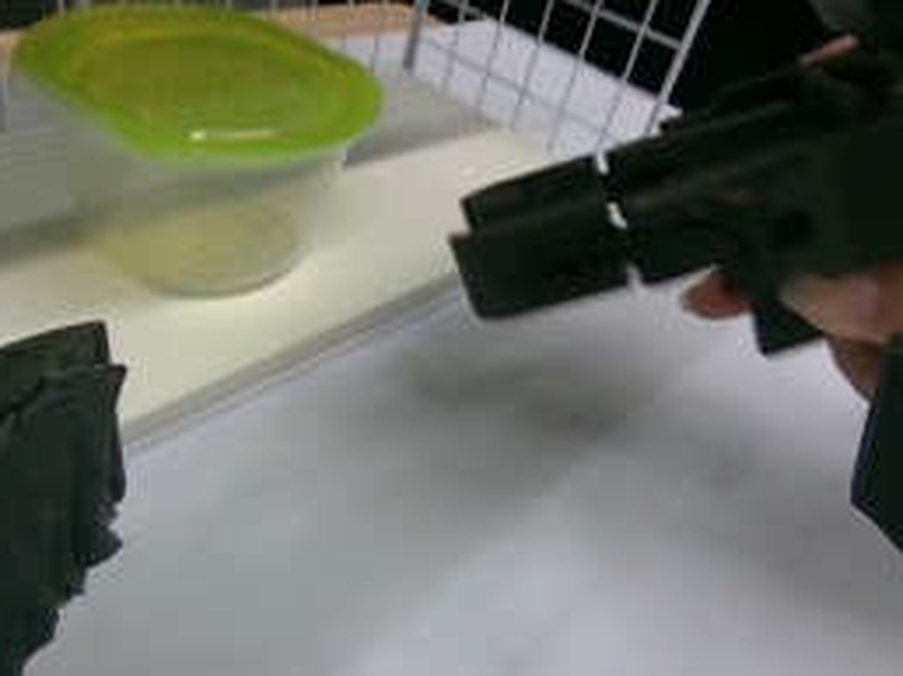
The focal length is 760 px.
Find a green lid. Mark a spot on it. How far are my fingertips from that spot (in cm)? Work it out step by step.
Where the fingertips would meet: at (481, 380), depth ≈ 11.4 cm
Green lid: at (208, 85), depth ≈ 24.1 cm
Ahead = object depth - fingertip depth = 24.1 - 11.4 = 12.7 cm
Right of the fingertips ≈ -7.6 cm
Down from the fingertips ≈ -8.5 cm
Straight-line distance = √(ahead² + right² + down²) = √(12.7² + (-7.6)² + (-8.5)²) = 17.1 cm
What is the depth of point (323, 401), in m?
0.245
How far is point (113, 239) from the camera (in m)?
0.241
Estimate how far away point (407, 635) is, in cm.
18.9
